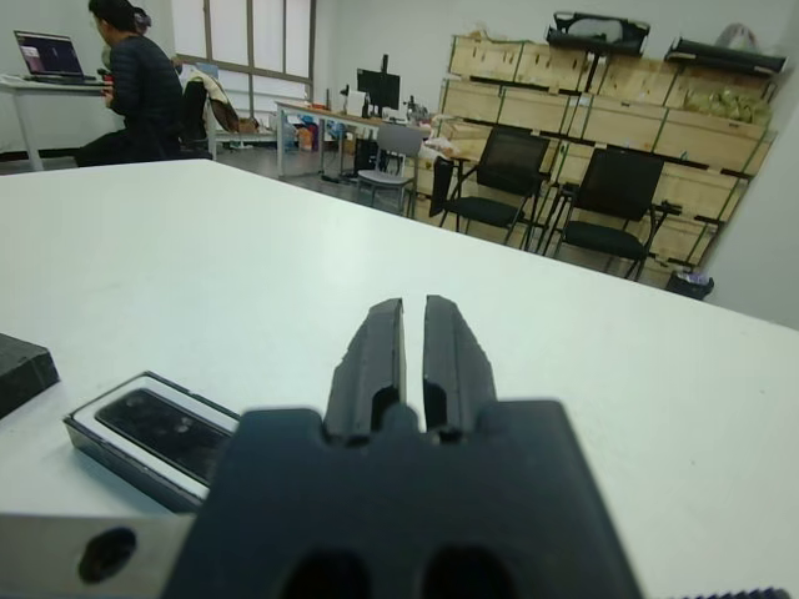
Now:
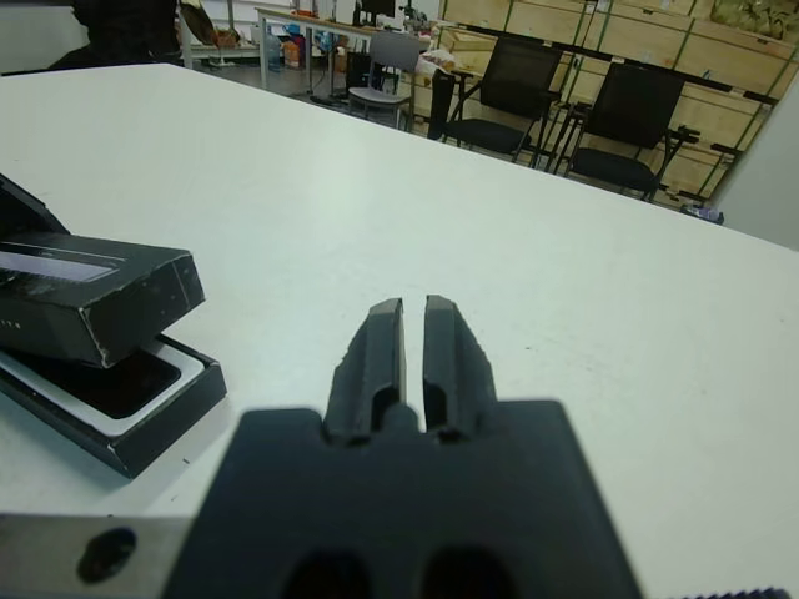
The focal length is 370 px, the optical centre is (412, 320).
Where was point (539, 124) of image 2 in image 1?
[532, 200]
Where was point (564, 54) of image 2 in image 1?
[552, 140]
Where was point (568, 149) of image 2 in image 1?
[560, 222]
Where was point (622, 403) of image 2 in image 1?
[618, 472]
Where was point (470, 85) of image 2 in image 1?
[467, 168]
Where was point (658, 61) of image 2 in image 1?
[638, 146]
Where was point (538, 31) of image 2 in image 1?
[527, 122]
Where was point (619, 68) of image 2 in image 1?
[602, 152]
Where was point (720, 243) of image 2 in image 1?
[702, 319]
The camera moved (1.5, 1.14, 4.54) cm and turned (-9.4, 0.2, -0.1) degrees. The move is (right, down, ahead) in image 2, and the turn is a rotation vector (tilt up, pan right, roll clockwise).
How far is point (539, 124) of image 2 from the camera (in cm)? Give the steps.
In image 1: (532, 200)
Lens distortion: small
Without the rotation = (532, 200) rotated by (9.4, -0.2, 0.1) degrees = (539, 129)
Disparity in y = 129 - 124 = 5 px, too small to triangulate
Estimated depth ≈ 242.8 cm
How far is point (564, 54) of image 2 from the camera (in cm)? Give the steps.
In image 1: (552, 140)
Lens distortion: small
Without the rotation = (552, 140) rotated by (9.4, -0.2, 0.1) degrees = (565, 58)
Disparity in y = 58 - 54 = 4 px, too small to triangulate
Estimated depth ≈ 233.9 cm
